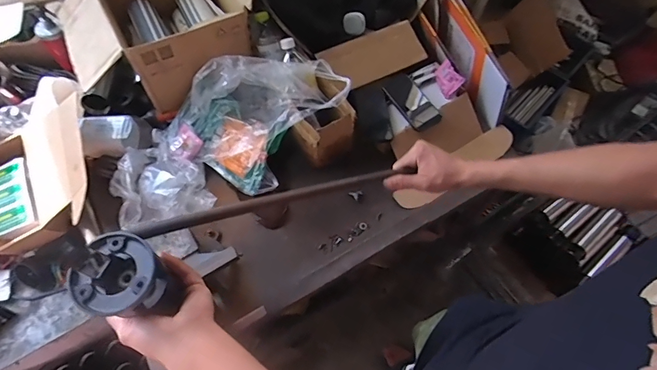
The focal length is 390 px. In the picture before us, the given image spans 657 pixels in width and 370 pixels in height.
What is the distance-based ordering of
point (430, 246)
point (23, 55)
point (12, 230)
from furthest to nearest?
point (430, 246) > point (23, 55) > point (12, 230)

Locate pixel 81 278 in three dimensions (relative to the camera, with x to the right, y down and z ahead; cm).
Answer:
(-22.7, 8.6, 35.6)

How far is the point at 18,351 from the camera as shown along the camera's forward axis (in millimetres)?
887

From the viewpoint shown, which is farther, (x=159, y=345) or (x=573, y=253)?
(x=573, y=253)

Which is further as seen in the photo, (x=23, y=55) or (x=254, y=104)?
(x=23, y=55)

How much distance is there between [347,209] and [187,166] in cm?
39.0

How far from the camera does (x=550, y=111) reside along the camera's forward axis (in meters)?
2.053

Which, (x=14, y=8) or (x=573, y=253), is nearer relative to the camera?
(x=14, y=8)

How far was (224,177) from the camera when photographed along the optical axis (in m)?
0.930

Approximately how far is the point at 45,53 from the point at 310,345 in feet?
4.056

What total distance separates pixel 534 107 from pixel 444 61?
1.262m

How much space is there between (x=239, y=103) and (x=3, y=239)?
0.622 meters

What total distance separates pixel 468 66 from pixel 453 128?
0.215 metres

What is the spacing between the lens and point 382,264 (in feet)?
4.717

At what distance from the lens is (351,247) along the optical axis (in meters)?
0.904

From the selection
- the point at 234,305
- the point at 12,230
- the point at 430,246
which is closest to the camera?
the point at 234,305

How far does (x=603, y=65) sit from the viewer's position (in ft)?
7.254

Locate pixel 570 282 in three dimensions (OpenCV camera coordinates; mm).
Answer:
(846, 340, 1352)

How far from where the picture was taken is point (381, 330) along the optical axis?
1469mm

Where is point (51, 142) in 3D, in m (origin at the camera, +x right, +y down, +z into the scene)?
(-0.646, -0.100, 0.903)

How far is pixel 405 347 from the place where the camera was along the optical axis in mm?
1461

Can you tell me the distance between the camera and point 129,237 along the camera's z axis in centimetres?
36.9

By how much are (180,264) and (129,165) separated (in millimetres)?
530
